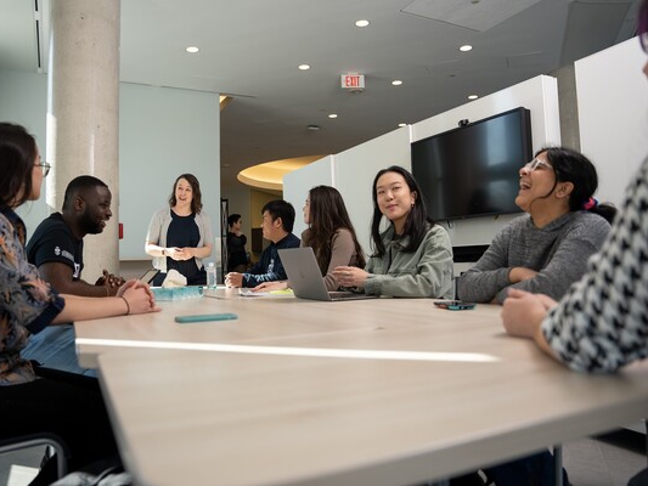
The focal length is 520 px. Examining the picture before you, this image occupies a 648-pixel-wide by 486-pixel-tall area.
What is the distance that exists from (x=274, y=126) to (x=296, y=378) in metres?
7.71

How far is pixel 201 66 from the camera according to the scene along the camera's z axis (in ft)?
18.5

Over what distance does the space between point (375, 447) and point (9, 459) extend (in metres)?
2.34

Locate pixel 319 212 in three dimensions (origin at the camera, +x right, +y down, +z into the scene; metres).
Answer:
(-0.03, -0.17, 2.87)

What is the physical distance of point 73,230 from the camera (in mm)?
2091

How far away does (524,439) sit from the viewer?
0.47 metres

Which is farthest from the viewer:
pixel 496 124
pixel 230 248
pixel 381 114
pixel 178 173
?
pixel 230 248

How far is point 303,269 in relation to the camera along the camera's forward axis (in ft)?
6.30

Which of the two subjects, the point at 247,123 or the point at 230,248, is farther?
the point at 230,248

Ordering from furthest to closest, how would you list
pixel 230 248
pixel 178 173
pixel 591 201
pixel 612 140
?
1. pixel 230 248
2. pixel 178 173
3. pixel 612 140
4. pixel 591 201

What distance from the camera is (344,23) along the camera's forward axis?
15.7ft

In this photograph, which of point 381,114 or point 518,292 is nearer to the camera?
point 518,292

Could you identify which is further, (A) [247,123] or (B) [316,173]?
(A) [247,123]

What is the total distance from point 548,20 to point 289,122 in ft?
13.1

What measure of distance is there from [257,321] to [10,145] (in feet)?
2.46

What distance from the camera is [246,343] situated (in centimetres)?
95

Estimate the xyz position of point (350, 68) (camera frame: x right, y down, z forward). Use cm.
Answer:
(30, -197, 584)

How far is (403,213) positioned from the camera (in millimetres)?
2272

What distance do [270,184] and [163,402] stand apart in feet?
47.8

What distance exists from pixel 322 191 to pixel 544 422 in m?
2.47

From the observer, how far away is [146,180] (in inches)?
239

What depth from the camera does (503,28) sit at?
499 centimetres

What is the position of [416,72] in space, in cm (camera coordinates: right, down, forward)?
(107, -198, 603)
